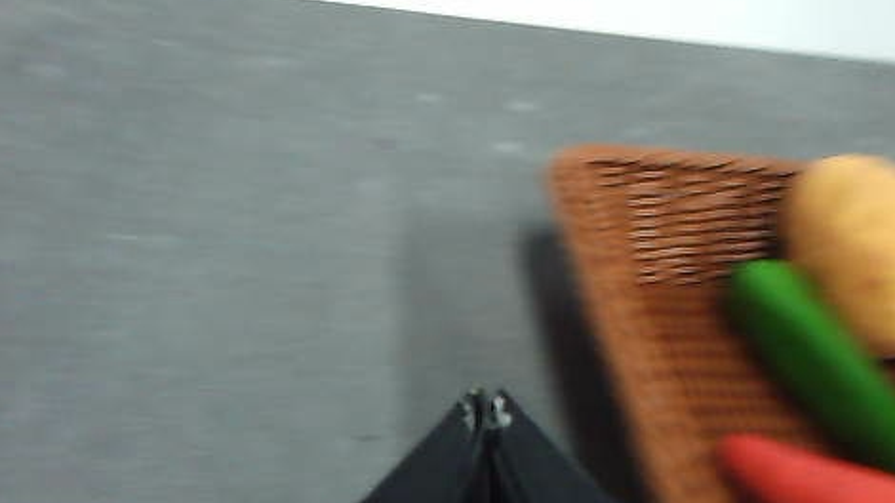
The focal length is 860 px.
Question: State the position of the green pepper relative to the fingertips of the gripper as x, y, z values in cm, with the camera axes being x right, y up, z backward.
Answer: (12.3, -1.3, -20.6)

